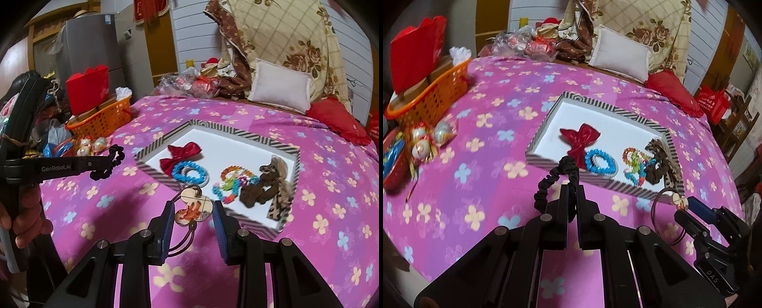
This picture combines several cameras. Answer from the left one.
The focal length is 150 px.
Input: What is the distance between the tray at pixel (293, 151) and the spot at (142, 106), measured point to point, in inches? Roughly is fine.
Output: 29 inches
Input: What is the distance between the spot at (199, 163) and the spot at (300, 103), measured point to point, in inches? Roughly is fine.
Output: 31 inches
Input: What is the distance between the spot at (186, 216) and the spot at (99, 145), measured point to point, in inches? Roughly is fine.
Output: 17 inches
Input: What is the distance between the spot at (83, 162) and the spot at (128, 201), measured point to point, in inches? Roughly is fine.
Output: 6 inches
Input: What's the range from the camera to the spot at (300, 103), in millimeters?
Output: Maybe 618 millimeters.
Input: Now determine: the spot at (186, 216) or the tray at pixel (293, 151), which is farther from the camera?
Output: The tray at pixel (293, 151) is further away.
